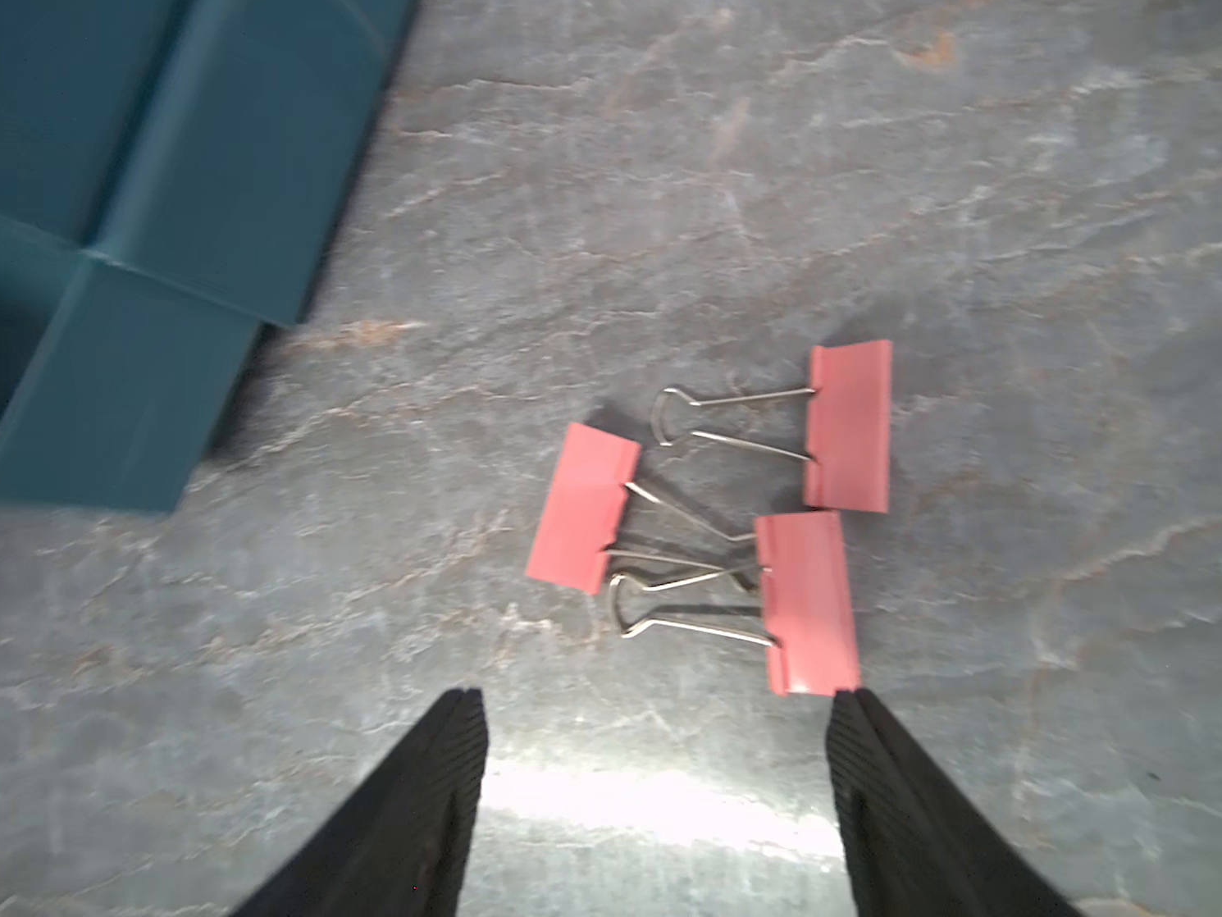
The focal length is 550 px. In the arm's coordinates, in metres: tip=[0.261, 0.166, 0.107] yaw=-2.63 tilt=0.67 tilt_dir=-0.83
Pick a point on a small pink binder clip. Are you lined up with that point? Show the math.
Small pink binder clip: at (852, 371)
Going straight down, the gripper lands at: (702, 630)
Error right in the picture ≈ 0.050 m
Error up in the picture ≈ 0.077 m
Picture right, in the arm's axes = (cos(yaw), sin(yaw)) = (cos(-2.63), sin(-2.63)) = (-0.872, -0.490)
Picture up, in the arm's axes = (-sin(yaw), cos(yaw)) = (0.490, -0.872)
Move = error right · picture right + error up · picture up = 0.050 · (-0.872, -0.490) + 0.077 · (0.490, -0.872) = (-0.006, -0.092) m
Goal = tip + move = (0.261, 0.166) + (-0.006, -0.092) = (0.255, 0.074) m
Length of the move = √((-0.006)² + (-0.092)²) = 0.092 m
Lined up (within 0.02 m)? 0.092 ≥ 0.02, so no
